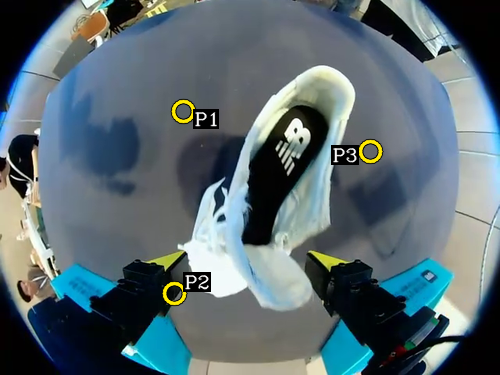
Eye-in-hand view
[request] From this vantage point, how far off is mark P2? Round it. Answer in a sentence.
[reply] Looking through the camera, mark P2 is about 8 centimeters away.
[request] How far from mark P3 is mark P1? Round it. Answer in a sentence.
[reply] The straight-line distance between mark P1 and mark P3 is 29 centimeters.
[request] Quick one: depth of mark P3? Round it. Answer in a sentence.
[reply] Mark P3 lies at roughly 21 centimeters from the camera.
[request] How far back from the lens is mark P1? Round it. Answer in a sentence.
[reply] Mark P1 sits 20 centimeters from the camera.
